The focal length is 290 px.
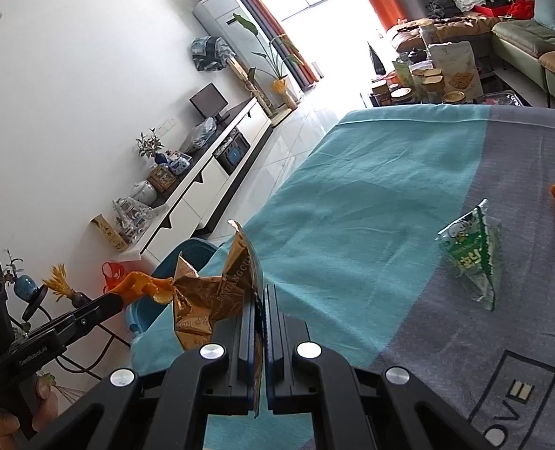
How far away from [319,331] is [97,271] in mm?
1829

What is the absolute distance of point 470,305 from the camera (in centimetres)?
13.2

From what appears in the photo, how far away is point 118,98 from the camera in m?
1.860

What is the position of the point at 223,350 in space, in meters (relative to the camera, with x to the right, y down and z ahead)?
(-0.016, 0.037, 0.077)

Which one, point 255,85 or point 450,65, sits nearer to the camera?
point 450,65

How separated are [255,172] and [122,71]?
1476 mm

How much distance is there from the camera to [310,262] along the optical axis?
227 millimetres

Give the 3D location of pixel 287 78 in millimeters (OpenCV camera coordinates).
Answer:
(144, -1754, 3120)

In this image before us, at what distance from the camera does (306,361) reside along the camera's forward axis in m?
0.073

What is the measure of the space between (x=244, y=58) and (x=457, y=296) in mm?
3407

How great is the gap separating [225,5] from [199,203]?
249.9 centimetres

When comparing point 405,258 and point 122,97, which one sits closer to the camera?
point 405,258

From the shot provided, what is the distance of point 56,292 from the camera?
1235 mm

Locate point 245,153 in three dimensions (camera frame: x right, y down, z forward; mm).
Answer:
(-269, -614, 2396)

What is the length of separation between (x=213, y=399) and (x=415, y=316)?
0.424ft

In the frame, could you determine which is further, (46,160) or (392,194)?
(46,160)

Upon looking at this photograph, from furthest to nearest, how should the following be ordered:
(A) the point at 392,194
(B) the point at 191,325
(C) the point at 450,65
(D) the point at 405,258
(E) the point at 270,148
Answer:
1. (E) the point at 270,148
2. (C) the point at 450,65
3. (A) the point at 392,194
4. (D) the point at 405,258
5. (B) the point at 191,325

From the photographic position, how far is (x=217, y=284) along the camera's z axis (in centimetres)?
12.9

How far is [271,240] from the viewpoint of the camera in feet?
0.895

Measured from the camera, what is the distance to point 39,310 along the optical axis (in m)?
1.102

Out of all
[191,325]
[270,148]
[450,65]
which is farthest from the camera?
[270,148]

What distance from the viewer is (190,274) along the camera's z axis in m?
0.142

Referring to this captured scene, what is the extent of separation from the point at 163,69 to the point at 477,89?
254.8cm
